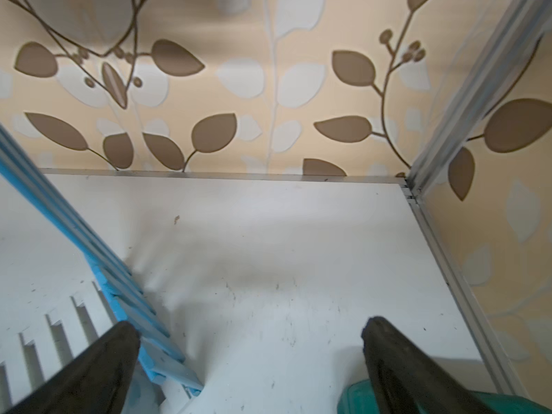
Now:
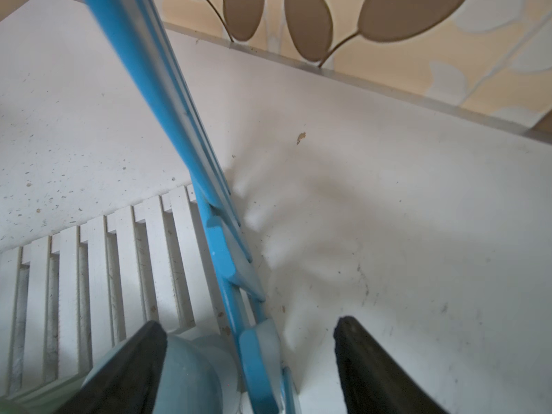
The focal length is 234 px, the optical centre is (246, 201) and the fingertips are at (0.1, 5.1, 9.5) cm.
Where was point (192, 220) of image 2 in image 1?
[102, 303]
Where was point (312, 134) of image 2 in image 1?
[184, 215]
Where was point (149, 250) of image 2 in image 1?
[68, 343]
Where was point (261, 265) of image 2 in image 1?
[163, 313]
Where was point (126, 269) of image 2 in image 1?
[49, 369]
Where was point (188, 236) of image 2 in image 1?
[101, 317]
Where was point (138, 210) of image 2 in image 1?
[52, 316]
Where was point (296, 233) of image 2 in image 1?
[185, 281]
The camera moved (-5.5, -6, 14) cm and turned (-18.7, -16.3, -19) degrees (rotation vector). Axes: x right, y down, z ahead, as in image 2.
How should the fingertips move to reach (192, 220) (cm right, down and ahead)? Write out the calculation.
In image 1: (102, 303)
Lens distortion: small, but non-square pixels can throw off triangulation
Estimated depth ≈ 26.1 cm
Right of the camera ≈ -6.0 cm
Down from the camera ≈ 1.9 cm
Offset = (right, down, depth) - fingertips = (-6.0, 1.9, 26.1) - (0.1, 5.1, 9.5) = (-6.1, -3.2, 16.6) cm
Would the fingertips close on that exact spot? no
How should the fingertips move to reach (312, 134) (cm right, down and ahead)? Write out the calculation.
In image 1: (184, 215)
Lens distortion: small
With the camera's turn undone = (184, 215) rotated by (18.7, 16.3, 19) degrees = (262, 128)
Disparity in x = 262 - 312 = -50 px
Pixels from centre = 262 - 246 = 16 px
Depth = (focal length * move right - pixels from centre * move ahead) / disparity = (234 * (-5.5) - 16 * 14) / (-50) = (-1287 - 224) / (-50) = -1511 / (-50) = 30.2 cm
Right of the camera ≈ 8.6 cm
Down from the camera ≈ -8.1 cm
Offset = (right, down, depth) - fingertips = (8.6, -8.1, 30.2) - (0.1, 5.1, 9.5) = (8.5, -13.2, 20.7) cm
Would the fingertips close on that exact spot? no
